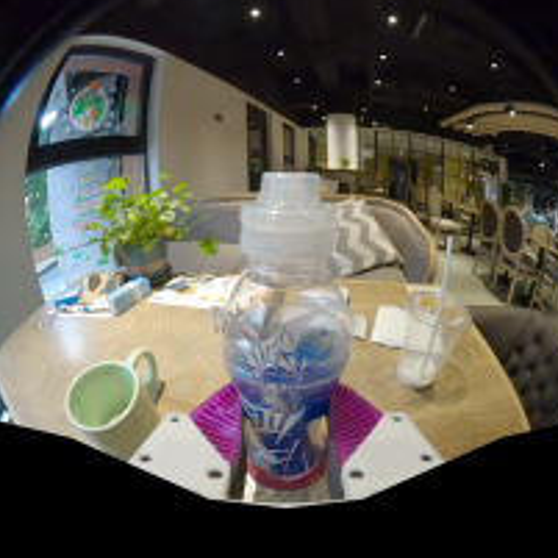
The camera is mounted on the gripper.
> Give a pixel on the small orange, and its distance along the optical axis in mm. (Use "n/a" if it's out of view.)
n/a
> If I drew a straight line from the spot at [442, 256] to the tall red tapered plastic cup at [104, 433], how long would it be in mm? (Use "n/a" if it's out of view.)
n/a
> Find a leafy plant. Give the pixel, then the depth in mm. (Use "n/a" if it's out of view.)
[137, 220], 484mm
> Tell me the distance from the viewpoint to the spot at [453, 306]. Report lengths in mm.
241
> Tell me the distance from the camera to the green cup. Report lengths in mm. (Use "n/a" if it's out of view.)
210
